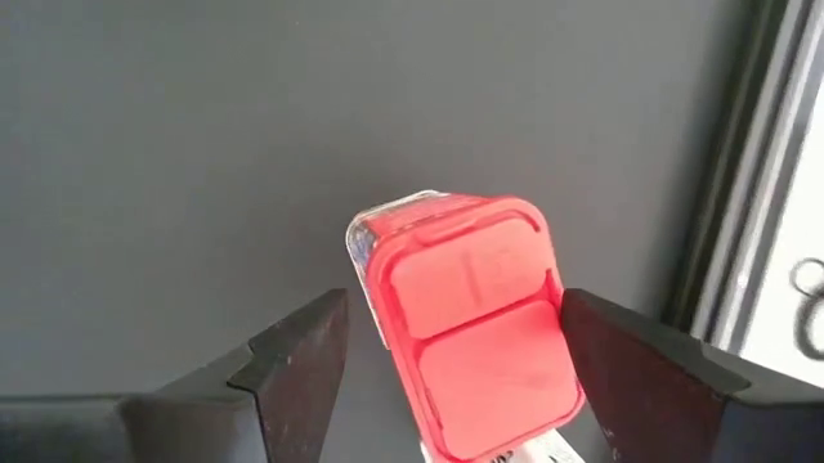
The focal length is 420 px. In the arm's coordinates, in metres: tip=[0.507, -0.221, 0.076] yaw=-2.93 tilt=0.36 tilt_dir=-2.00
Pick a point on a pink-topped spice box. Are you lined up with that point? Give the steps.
Pink-topped spice box: at (470, 322)
Going straight down, the gripper lands at: (454, 304)
Gap right in the picture: about 0.001 m
Gap up in the picture: about -0.003 m
Picture right, in the arm's axes = (cos(yaw), sin(yaw)) = (cos(-2.93), sin(-2.93)) = (-0.978, -0.210)
Picture up, in the arm's axes = (-sin(yaw), cos(yaw)) = (0.210, -0.978)
Move = gap right * picture right + gap up * picture up = 0.001 * (-0.978, -0.210) + (-0.003) * (0.210, -0.978) = (-0.002, 0.003) m
Goal = tip + move = (0.507, -0.221) + (-0.002, 0.003) = (0.505, -0.218) m
Distance to move = sqrt((-0.002)^2 + 0.003^2) = 0.004 m
Lined up (within 0.02 m)? 0.004 < 0.02, so yes
